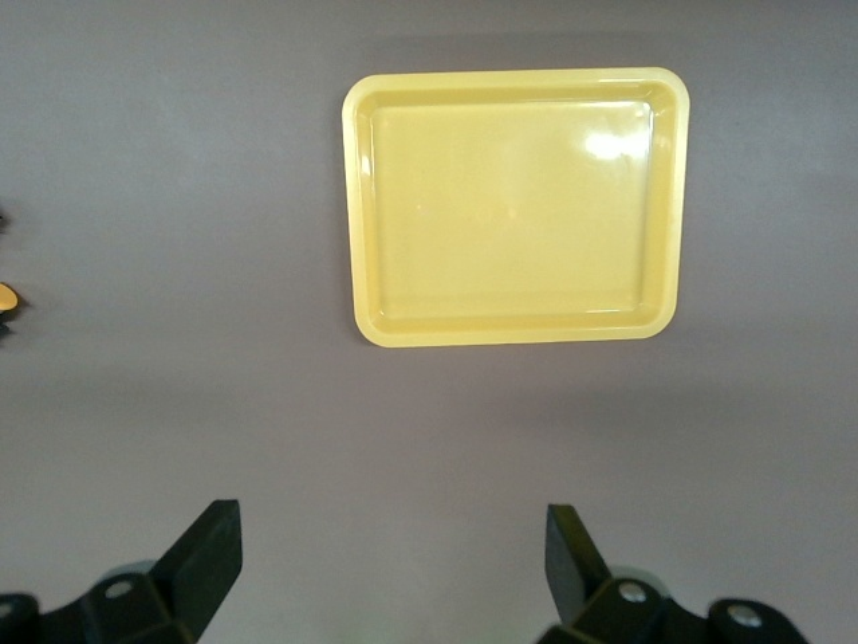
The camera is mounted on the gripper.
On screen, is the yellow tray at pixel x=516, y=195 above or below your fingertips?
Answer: above
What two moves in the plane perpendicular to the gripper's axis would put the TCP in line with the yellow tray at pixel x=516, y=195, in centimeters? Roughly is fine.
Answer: right: 10 centimeters, then up: 15 centimeters
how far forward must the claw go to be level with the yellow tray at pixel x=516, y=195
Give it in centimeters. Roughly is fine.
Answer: 39 centimeters
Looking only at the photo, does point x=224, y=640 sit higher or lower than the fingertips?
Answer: lower
